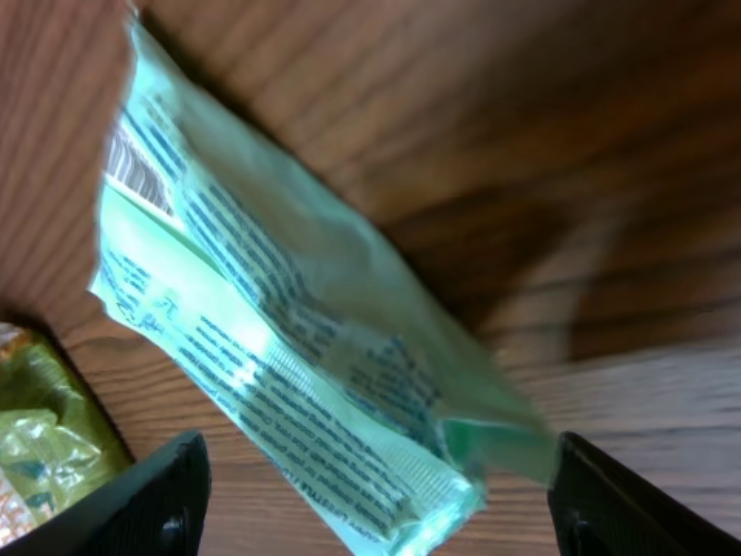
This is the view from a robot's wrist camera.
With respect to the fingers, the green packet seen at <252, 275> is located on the left.
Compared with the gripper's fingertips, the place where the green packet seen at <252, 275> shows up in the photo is higher.
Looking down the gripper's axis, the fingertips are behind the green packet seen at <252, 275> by 17 mm.
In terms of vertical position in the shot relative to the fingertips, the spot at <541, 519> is further down.
